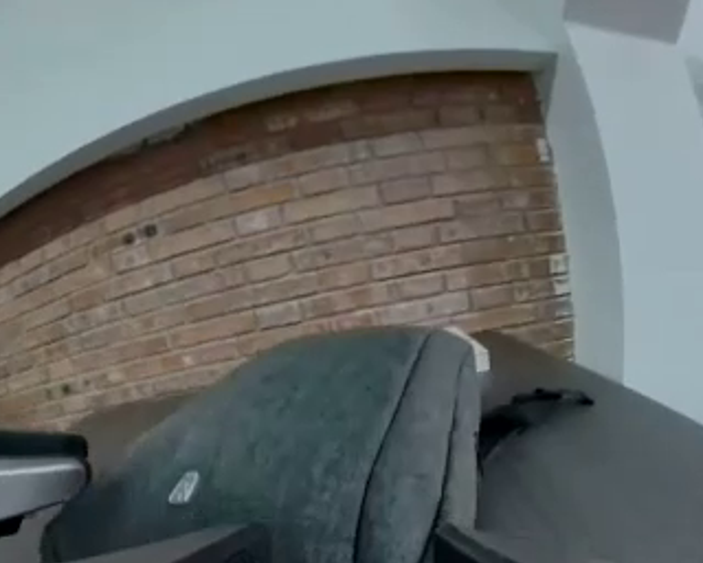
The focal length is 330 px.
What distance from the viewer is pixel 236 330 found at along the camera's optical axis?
816 mm

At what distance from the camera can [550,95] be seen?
76.7 cm

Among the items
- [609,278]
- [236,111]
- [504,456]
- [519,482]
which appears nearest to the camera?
[519,482]

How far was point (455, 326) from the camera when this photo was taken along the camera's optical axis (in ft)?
2.710

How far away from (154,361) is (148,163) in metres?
0.530

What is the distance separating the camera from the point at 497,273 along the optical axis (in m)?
0.826

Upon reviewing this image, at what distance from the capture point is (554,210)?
827 mm

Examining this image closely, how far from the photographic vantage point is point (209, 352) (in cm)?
81.6

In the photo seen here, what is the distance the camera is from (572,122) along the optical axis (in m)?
0.715

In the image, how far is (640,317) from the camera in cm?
63.8

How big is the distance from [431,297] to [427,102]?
0.492 m

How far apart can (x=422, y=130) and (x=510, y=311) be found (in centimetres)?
50.5

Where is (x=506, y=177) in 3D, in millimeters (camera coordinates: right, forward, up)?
(390, 823, 278)

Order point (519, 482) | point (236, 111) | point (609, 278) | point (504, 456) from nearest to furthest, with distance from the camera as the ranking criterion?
point (519, 482) → point (504, 456) → point (609, 278) → point (236, 111)

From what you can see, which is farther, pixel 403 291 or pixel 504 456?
pixel 403 291

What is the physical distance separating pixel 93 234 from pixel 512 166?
1126mm

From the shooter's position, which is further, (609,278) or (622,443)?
(609,278)

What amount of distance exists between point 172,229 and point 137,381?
1.430ft

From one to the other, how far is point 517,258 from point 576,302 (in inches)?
8.25

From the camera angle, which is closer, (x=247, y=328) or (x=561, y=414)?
(x=561, y=414)

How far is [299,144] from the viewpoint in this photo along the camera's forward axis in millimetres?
812

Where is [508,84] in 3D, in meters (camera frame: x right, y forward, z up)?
(0.407, 0.819, 0.537)

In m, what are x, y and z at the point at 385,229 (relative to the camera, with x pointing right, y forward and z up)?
(0.082, 0.820, 0.126)
